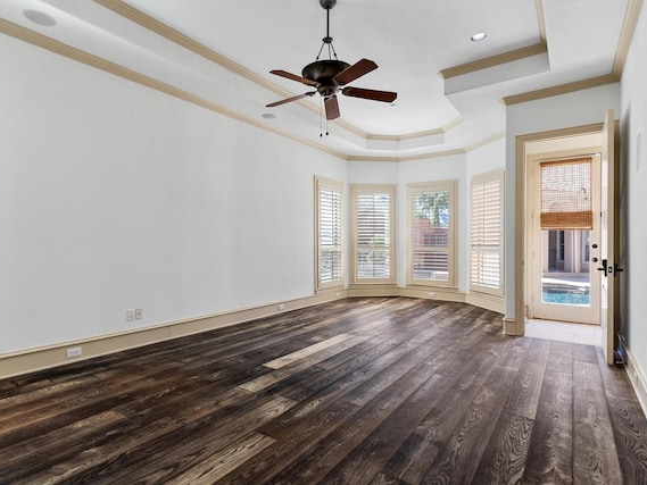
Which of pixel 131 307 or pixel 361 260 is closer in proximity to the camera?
pixel 131 307

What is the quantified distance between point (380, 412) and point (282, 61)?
145 inches

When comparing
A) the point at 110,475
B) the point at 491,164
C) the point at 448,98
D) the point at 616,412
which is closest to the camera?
the point at 110,475

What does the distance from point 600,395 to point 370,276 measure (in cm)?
509

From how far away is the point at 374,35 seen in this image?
3775 millimetres

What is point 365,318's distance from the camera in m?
5.71

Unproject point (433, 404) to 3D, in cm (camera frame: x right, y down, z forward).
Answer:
(78, 115, 275)

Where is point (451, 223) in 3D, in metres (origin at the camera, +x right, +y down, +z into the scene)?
(2.43, -0.37, 7.40)

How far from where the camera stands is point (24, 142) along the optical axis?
10.4ft

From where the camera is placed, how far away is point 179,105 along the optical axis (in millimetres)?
4492

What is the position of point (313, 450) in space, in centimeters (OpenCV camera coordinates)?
(-6, 115, 212)

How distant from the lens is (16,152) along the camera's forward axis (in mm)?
3125

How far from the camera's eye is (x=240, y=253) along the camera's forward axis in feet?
17.6

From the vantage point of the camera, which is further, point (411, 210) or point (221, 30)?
point (411, 210)

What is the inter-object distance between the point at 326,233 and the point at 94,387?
4.82m

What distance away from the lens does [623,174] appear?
3.77 m

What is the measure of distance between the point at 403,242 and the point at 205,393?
577cm

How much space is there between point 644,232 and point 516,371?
4.89 ft

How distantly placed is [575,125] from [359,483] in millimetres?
4418

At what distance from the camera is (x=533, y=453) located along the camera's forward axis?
2.15 metres

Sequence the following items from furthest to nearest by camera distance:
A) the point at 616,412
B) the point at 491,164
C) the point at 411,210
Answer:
1. the point at 411,210
2. the point at 491,164
3. the point at 616,412

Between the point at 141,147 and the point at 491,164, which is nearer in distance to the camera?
the point at 141,147

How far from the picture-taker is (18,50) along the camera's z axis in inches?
124
